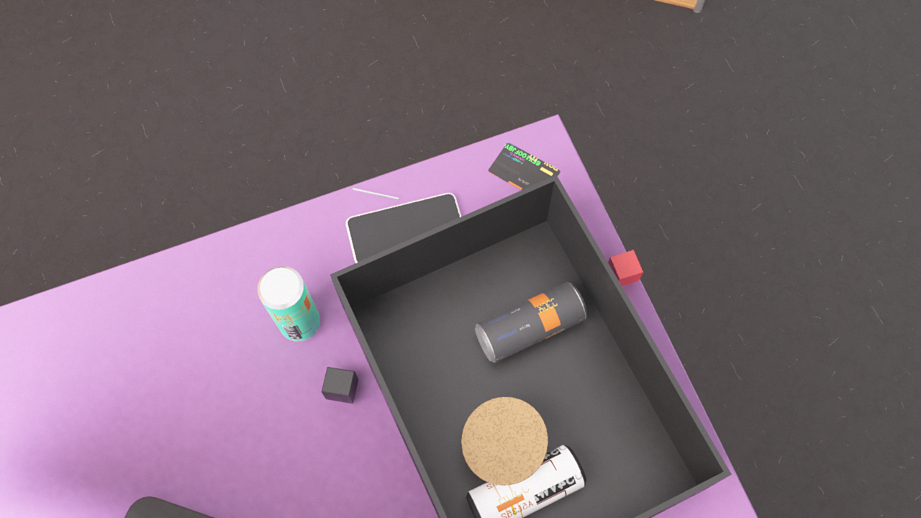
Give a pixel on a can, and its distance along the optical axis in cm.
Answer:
(531, 321), 110.0 cm

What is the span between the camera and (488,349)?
1.094 meters

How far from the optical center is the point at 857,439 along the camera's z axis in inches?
78.65

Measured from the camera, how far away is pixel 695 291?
2132 millimetres

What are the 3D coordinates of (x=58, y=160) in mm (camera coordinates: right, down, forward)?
(-1016, -248, 2280)

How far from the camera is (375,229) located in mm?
1200

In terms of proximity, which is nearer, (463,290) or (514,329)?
(514,329)

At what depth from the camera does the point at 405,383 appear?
3.695 feet

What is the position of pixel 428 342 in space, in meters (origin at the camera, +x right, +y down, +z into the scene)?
(-0.041, 0.106, 1.146)

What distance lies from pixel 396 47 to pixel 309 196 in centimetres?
48.5

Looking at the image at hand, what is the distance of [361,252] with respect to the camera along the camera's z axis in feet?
3.897

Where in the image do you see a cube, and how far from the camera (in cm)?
[626, 267], 115.0 cm

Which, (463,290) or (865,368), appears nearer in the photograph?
(463,290)

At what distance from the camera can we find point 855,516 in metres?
1.935

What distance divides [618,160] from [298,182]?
80.1cm

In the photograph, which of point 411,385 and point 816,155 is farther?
point 816,155

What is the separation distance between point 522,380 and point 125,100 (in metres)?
1.645

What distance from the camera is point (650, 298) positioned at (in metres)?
2.127

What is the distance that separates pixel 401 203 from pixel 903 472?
1.395 meters
